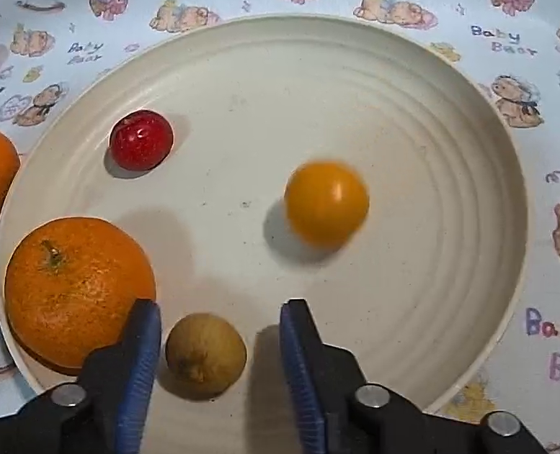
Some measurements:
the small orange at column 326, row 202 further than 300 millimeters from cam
No.
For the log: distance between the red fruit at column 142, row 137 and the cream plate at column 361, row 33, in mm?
108
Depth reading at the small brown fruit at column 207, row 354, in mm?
116
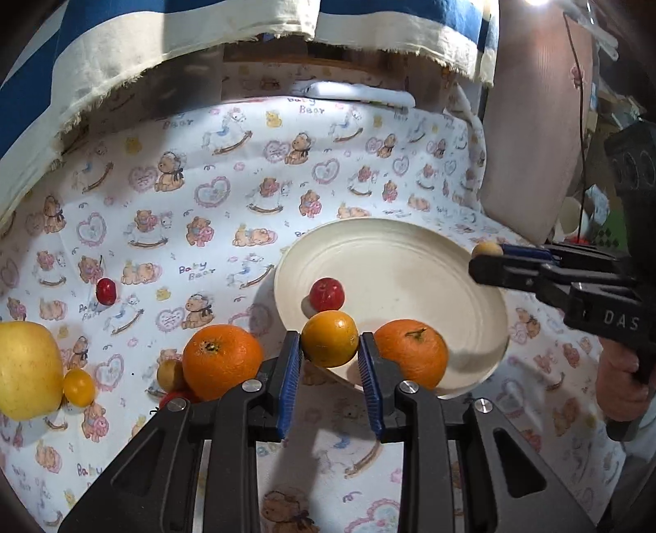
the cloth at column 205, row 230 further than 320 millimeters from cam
No.
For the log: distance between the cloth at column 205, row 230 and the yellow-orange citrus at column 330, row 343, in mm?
196
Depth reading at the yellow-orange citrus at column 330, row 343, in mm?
108
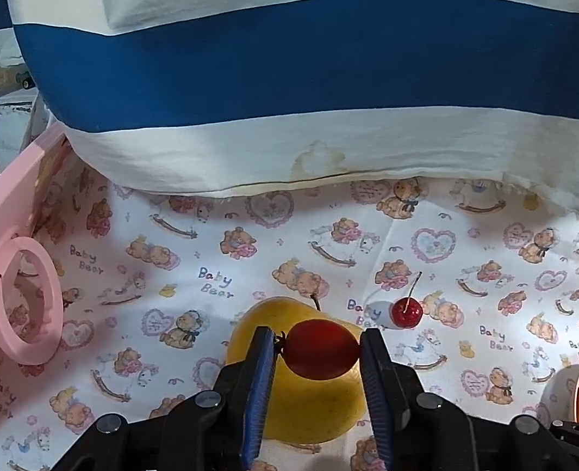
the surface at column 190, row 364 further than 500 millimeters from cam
No.
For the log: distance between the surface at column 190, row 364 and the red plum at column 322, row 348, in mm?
143
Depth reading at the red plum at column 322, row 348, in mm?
112
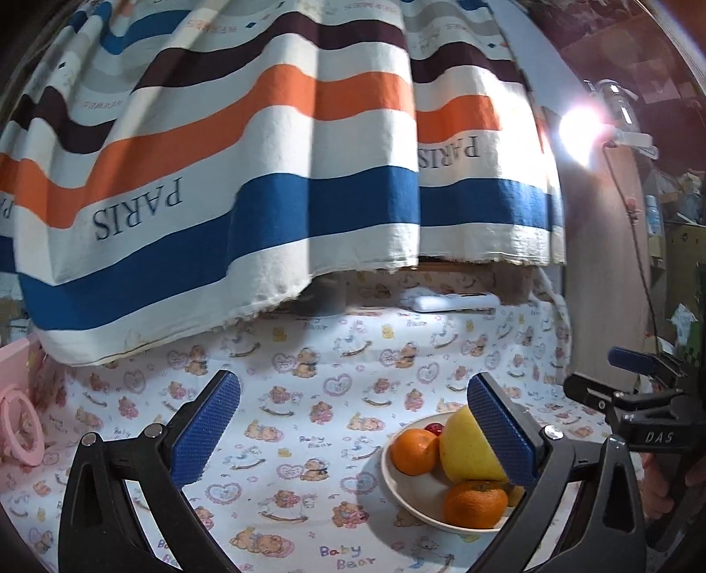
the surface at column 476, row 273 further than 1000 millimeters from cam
No.
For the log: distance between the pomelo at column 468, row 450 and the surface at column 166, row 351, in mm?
327
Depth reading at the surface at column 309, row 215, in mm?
273
